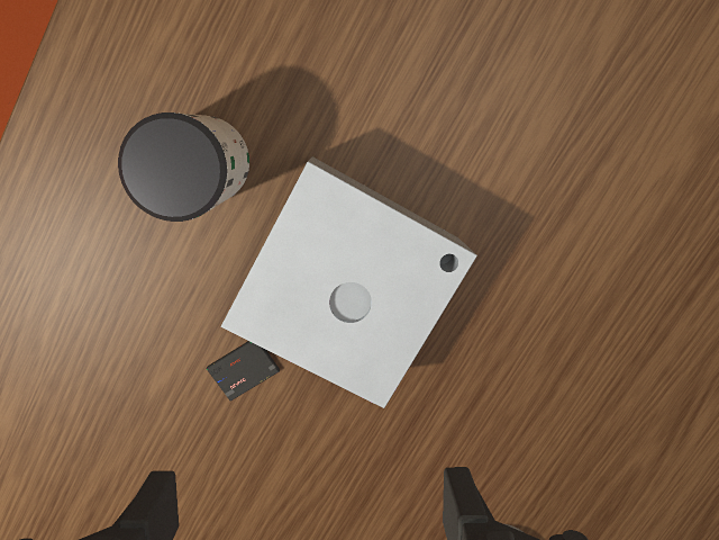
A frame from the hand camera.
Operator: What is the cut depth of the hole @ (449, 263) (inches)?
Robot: 1in.
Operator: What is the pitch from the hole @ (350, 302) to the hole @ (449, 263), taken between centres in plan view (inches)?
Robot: 3in.
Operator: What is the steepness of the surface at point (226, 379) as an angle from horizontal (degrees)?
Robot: 0°.
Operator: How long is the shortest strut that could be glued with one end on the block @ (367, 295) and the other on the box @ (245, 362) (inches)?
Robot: 1in.
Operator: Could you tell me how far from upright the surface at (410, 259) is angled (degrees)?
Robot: 90°.
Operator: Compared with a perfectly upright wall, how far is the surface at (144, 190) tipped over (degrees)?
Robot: 90°.
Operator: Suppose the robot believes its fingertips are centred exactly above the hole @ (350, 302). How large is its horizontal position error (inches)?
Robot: 2in.
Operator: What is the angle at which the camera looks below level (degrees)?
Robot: 76°.
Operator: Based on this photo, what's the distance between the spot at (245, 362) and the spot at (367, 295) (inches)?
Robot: 6in.
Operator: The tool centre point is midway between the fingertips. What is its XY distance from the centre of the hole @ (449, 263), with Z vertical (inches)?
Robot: 4in.
